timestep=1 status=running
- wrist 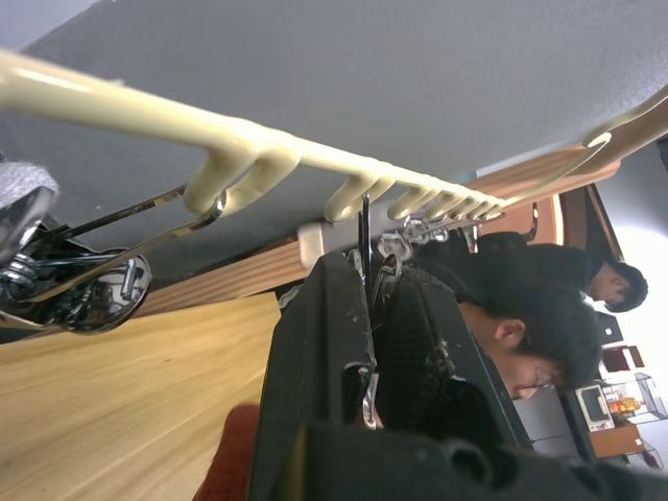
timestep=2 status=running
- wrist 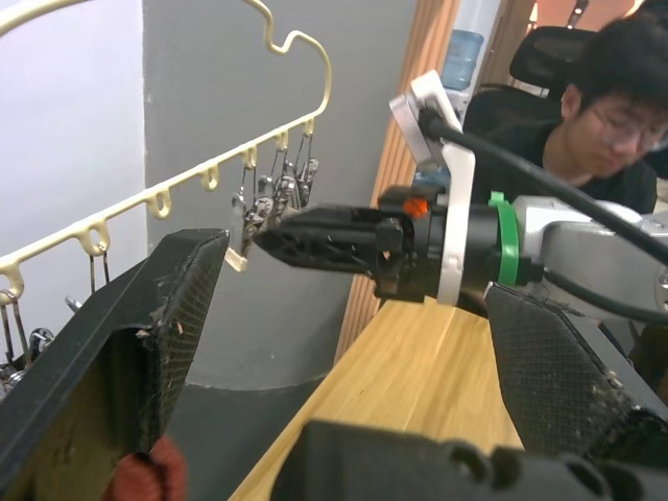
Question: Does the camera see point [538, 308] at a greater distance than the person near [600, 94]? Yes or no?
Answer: no

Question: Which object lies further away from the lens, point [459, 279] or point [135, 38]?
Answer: point [135, 38]

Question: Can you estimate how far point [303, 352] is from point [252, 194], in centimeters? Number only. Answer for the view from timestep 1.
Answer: 4.9

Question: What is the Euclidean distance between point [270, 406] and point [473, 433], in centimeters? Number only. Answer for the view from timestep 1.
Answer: 3.0

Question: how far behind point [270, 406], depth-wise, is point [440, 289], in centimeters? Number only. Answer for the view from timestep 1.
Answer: 2.1

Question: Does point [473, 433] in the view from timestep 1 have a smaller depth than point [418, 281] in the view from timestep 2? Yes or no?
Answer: yes

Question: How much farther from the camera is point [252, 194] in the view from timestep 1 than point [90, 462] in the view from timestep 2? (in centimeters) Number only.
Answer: 3.7

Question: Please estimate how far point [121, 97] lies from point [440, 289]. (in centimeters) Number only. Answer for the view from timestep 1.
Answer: 6.6

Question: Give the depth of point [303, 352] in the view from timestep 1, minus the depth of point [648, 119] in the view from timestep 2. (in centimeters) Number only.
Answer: -57.0

